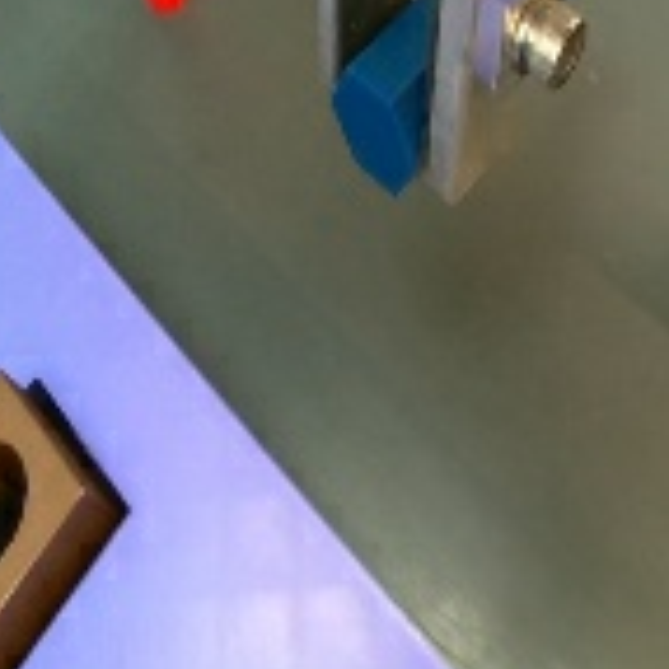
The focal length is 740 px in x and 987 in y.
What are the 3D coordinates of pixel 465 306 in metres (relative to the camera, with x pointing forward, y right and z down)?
(0.205, 0.037, -0.006)

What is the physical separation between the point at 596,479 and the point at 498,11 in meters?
0.107

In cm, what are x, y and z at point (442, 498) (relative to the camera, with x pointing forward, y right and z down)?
(18.9, 2.8, 3.1)

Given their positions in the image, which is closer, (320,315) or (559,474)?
(559,474)

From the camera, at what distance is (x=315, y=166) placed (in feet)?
0.750

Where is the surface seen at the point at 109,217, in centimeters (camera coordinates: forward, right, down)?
(23.7, -7.2, -2.8)

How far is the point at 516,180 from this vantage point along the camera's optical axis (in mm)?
214

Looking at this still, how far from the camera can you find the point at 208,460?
0.480 ft

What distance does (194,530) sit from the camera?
142 millimetres

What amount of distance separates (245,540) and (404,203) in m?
0.105

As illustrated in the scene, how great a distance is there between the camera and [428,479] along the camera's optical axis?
0.192 m

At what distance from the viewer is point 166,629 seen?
138mm

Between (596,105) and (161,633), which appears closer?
(161,633)

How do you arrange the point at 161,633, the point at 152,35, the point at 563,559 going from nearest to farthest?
the point at 161,633, the point at 563,559, the point at 152,35

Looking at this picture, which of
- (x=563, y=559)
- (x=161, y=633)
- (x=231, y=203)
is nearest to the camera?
(x=161, y=633)

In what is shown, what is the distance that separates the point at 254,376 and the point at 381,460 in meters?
0.041

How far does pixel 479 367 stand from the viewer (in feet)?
0.651

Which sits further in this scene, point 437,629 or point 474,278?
point 474,278

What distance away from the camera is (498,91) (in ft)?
0.399

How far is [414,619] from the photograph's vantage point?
18.2cm

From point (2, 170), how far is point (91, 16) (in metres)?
0.107
